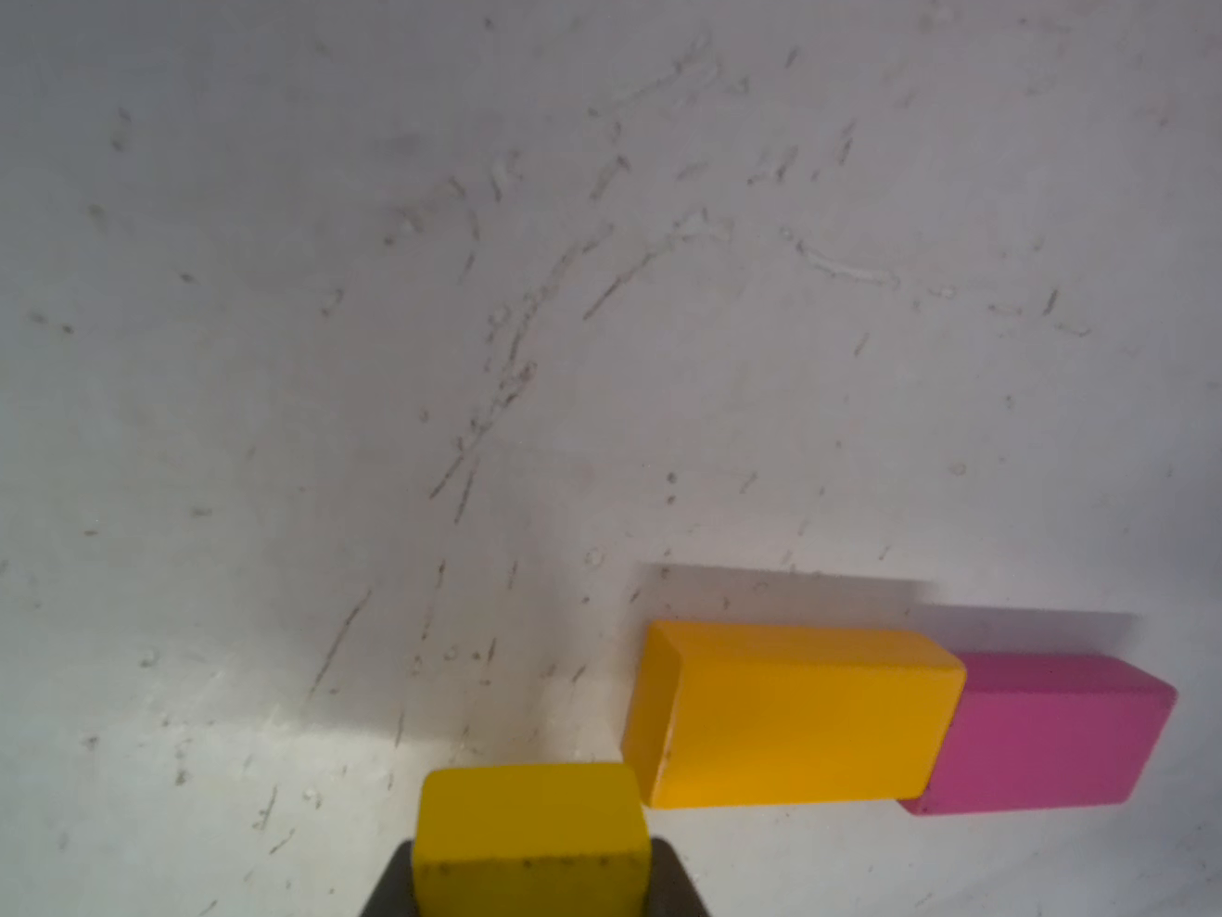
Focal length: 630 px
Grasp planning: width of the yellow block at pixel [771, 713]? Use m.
I'd say 0.03 m.
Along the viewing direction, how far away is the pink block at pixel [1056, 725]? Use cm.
It's 13 cm away.
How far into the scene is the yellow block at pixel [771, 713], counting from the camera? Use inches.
The camera is 4 in from the yellow block at pixel [771, 713].
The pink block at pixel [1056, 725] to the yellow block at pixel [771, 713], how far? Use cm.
approx 7 cm
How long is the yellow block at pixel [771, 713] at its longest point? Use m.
I'd guess 0.06 m.
